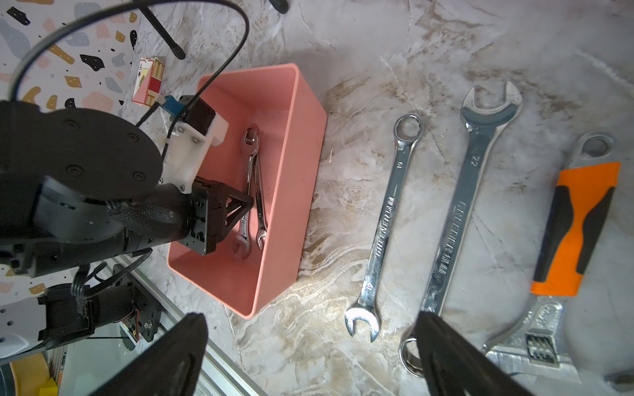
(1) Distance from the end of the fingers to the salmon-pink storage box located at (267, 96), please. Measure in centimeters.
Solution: Close to 25.8 centimeters.
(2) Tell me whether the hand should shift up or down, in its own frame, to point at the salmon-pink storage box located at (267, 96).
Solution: Go up.
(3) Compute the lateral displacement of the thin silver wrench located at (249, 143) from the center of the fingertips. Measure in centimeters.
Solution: Probably 9.5 centimeters to the left.
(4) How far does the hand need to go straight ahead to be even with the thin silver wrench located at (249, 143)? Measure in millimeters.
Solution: About 261 millimeters along the axis.
